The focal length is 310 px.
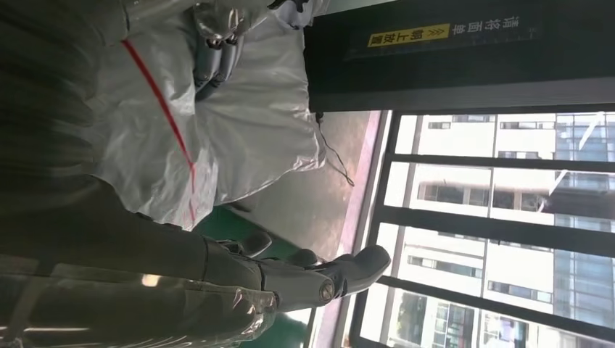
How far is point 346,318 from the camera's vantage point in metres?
2.766
